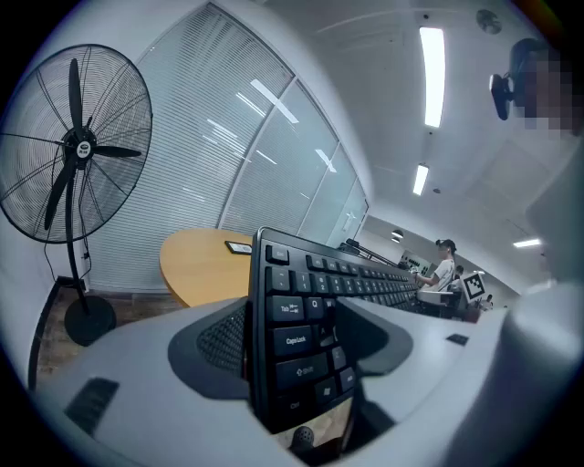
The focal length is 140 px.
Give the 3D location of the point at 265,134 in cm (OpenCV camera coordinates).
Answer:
(-24.6, -85.3, 103.1)

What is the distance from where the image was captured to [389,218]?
12.393 feet

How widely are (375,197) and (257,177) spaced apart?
13.542 ft

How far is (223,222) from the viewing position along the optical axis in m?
1.12

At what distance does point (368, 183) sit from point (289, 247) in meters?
3.76

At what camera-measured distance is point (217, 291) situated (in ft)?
1.43

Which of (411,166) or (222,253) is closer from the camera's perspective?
(222,253)

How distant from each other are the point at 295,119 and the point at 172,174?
119.5 centimetres

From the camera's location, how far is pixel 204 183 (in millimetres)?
890

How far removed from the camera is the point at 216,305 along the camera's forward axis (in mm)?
68

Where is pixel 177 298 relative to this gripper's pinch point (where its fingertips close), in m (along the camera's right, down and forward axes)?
(-0.360, 0.147, 0.211)

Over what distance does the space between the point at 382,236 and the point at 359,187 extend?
2754mm

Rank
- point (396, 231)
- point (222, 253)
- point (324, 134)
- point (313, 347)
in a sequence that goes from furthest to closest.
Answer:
point (396, 231) > point (324, 134) > point (222, 253) > point (313, 347)

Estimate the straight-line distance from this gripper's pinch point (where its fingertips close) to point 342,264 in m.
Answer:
0.04

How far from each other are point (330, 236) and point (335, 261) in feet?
9.04

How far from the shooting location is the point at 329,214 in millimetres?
2384

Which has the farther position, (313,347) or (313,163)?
(313,163)

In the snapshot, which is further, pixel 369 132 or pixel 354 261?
pixel 369 132

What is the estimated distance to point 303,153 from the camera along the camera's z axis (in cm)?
141.6

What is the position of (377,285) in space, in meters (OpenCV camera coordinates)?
(0.087, 0.055, 0.125)

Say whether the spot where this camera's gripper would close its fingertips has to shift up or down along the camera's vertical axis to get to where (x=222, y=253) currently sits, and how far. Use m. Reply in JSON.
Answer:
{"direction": "down", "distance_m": 0.059}

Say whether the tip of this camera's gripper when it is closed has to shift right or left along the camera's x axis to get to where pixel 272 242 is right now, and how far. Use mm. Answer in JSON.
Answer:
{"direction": "left", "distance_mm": 24}

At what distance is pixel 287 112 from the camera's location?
1.06m

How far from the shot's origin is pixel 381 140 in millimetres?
2140

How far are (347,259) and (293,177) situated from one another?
1490mm

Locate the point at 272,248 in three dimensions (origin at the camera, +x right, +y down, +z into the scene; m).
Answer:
(-0.015, 0.011, 0.096)

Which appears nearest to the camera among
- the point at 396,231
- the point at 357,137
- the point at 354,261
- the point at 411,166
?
the point at 354,261
